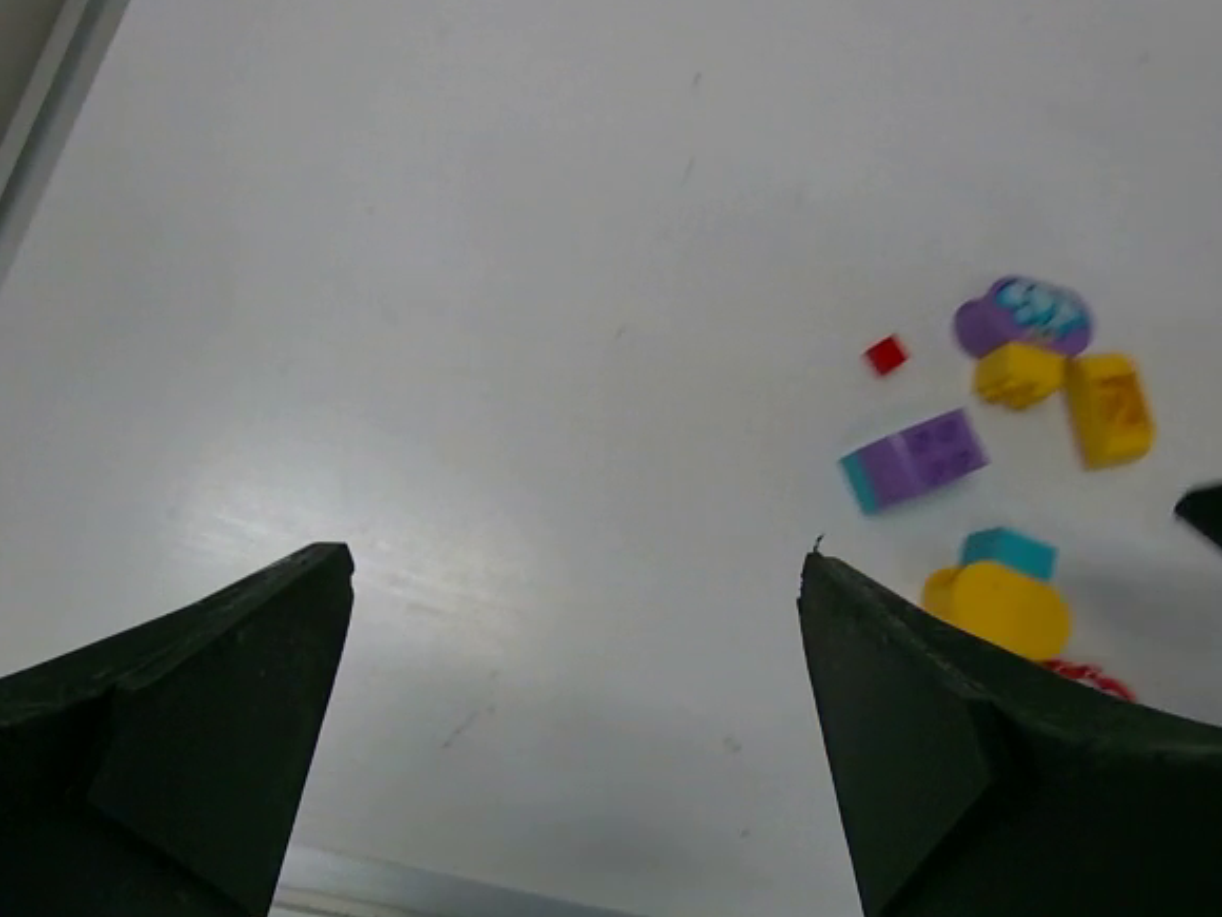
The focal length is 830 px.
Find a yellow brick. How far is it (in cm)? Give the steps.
Pixel: (1107, 403)
Edge pixels: (1095, 356), (1122, 462)
Apparent size = √((1122 - 1095)² + (462 - 356)²) = 109 px
Physical size ≈ 5.9 cm
Distance = focal length × physical size / apparent size = 830 × 5.9 / 109 = 44.9 cm
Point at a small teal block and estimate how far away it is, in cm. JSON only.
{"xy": [1006, 547], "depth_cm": 40.2}
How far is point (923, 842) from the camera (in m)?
0.091
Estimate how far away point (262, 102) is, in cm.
42.1
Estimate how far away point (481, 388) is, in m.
0.409
